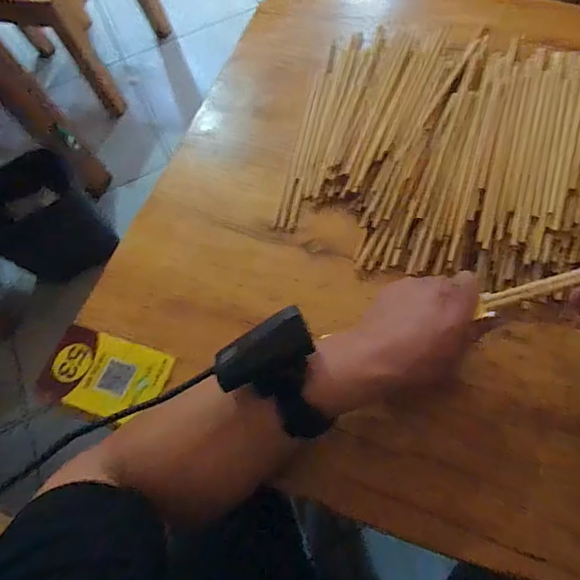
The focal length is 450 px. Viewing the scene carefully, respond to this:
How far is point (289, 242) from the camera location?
0.49m

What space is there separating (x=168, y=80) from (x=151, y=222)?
177.3 centimetres

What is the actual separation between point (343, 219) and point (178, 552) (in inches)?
12.85

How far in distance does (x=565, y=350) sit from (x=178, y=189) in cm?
44.4

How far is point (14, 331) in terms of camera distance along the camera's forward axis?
4.659ft

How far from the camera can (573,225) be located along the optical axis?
41.4 cm

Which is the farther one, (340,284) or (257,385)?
(340,284)

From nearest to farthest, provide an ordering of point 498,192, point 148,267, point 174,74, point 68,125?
point 498,192 → point 148,267 → point 68,125 → point 174,74

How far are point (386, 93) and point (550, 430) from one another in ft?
1.31

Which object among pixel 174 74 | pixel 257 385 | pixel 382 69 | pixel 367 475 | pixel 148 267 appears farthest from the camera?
pixel 174 74

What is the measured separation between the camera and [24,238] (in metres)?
1.31

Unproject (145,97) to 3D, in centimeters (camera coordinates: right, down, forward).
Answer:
(-62.8, -84.7, 194.1)

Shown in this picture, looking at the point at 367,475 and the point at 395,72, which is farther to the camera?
the point at 395,72

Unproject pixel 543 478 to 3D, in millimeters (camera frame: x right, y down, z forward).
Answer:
(208, 154, 365)

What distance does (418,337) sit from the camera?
0.33 meters

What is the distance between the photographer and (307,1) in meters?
0.67

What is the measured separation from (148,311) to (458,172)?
0.35 metres

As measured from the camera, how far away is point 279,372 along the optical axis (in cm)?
32.8

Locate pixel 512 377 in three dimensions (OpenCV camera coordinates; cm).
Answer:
(20.5, 8.0, 40.4)

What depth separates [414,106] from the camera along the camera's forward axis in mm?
497

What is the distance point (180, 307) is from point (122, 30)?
172.5cm

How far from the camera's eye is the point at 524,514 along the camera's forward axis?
36.2 cm

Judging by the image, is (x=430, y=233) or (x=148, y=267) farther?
(x=148, y=267)
